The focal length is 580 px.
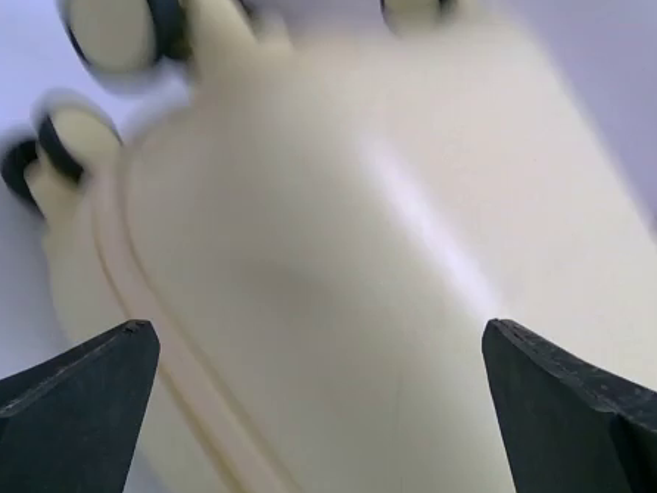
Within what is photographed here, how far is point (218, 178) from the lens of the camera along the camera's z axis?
21.3 cm

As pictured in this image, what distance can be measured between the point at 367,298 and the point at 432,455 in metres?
0.064

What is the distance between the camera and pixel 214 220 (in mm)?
215

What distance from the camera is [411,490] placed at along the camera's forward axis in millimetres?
212

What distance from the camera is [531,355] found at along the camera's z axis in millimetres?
111

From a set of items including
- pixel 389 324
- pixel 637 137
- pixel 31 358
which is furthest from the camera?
pixel 637 137

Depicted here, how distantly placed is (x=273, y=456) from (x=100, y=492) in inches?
4.56

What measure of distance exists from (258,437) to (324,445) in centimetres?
2.7

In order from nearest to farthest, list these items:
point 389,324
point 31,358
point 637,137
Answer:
point 389,324 < point 31,358 < point 637,137

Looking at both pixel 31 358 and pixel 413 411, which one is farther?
pixel 31 358

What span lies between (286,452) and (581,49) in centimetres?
56.1

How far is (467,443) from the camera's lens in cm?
20.8

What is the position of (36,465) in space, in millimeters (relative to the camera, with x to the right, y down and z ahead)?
(-47, 35, 90)

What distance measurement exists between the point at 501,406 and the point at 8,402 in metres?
0.101

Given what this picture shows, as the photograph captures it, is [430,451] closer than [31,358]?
Yes

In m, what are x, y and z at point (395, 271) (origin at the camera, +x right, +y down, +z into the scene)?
(0.024, 0.009, 0.208)

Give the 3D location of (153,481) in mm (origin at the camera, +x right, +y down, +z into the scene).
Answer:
(-96, 129, 308)

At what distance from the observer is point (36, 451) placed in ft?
0.295

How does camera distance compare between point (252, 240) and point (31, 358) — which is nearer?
point (252, 240)

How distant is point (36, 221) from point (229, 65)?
0.600 feet

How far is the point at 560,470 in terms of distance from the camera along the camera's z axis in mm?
96

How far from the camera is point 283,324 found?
0.703 feet

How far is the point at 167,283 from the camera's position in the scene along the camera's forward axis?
0.736 feet
